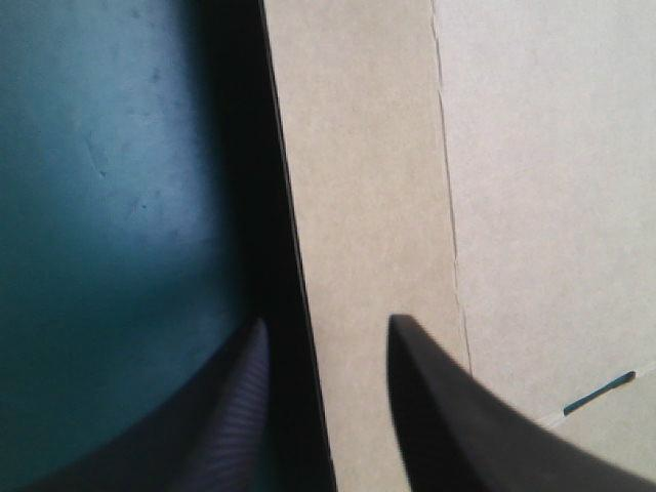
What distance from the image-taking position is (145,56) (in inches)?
6.28

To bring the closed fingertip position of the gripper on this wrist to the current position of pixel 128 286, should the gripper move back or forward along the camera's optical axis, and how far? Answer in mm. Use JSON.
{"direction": "forward", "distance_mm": 42}

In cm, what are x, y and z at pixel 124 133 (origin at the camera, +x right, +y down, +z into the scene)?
(-6.2, -2.7, 15.9)

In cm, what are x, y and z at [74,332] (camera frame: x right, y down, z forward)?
(-7.6, 3.4, 15.5)

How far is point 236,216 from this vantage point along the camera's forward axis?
17.5 centimetres

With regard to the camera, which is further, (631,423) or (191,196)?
(631,423)

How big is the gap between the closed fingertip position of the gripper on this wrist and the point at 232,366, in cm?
3.4

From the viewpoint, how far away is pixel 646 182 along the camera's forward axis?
28.9cm

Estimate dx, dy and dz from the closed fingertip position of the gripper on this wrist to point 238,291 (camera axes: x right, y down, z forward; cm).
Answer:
(-3.1, -0.7, 5.7)

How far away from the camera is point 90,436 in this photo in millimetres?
160

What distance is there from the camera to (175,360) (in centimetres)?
17.3

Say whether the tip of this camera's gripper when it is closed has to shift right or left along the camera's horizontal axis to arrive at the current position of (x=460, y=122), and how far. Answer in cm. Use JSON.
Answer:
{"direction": "right", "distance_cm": 5.8}

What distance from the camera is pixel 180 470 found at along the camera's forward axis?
6.2cm

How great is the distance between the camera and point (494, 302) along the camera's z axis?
0.784 feet

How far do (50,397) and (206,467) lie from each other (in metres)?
0.113

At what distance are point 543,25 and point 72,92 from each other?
20.5 centimetres

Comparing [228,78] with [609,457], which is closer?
[228,78]

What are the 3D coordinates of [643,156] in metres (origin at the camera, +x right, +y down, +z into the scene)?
(0.178, -0.036, 0.285)

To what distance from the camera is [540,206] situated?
0.815 ft

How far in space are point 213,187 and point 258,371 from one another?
8.4 cm

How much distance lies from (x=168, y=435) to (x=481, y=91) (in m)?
0.198

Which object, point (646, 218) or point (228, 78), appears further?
point (646, 218)

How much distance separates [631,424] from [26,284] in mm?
323

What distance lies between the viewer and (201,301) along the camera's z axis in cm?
17.2
